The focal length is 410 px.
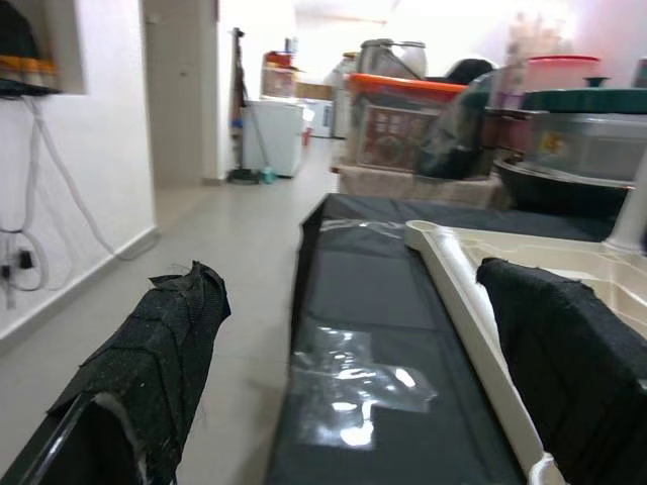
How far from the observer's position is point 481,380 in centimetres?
37.0

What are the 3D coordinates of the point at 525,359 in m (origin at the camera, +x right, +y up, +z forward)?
(0.040, -0.024, 0.084)

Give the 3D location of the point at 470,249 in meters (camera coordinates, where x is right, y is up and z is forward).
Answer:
(0.220, -0.010, 0.634)

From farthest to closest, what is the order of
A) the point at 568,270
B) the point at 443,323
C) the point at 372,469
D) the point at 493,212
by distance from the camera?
1. the point at 493,212
2. the point at 568,270
3. the point at 443,323
4. the point at 372,469

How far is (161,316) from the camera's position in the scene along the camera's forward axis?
73 mm

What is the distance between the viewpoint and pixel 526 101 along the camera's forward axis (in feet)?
3.542

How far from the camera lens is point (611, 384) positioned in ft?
0.205

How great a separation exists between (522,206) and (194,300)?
3.788 feet

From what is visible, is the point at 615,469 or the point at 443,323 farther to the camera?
the point at 443,323

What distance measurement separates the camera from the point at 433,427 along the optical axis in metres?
0.320

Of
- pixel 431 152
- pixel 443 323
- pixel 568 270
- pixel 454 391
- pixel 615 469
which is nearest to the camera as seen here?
pixel 615 469

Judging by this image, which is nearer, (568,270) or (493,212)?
(568,270)

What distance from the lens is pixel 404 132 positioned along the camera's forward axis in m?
1.310

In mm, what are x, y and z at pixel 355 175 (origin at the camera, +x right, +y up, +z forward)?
(90, 215, 1323)

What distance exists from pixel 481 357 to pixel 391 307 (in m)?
0.134

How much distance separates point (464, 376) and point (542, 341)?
335 mm

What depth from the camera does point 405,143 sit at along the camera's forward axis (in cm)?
132.2

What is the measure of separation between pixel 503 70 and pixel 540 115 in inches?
13.15

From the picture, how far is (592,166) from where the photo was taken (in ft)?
3.074

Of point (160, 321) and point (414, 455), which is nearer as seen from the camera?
point (160, 321)

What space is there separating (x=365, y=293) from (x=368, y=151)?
35.46 inches

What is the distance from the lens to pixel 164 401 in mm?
70

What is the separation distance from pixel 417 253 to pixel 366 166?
73.5 cm
